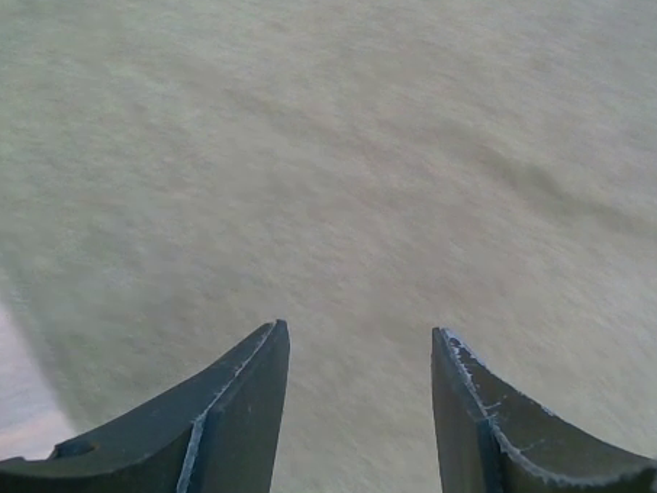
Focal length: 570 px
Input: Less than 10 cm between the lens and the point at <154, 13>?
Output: Nope
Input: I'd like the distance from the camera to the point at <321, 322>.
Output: 26.1 cm
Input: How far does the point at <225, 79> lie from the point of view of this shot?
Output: 25.1 cm
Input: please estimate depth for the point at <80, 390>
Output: 24.4 cm
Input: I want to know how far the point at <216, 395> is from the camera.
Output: 9.8 cm
